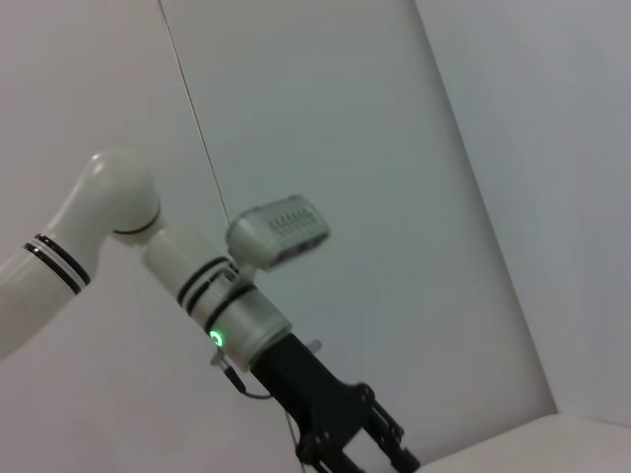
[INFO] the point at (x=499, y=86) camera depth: 0.827 metres.
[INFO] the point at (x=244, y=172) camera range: 0.924 metres.
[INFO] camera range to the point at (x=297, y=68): 0.958 metres.
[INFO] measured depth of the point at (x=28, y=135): 0.872 metres.
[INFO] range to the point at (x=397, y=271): 0.946 metres.
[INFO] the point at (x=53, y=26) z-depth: 0.899 metres.
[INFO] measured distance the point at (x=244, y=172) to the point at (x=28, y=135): 0.312 metres.
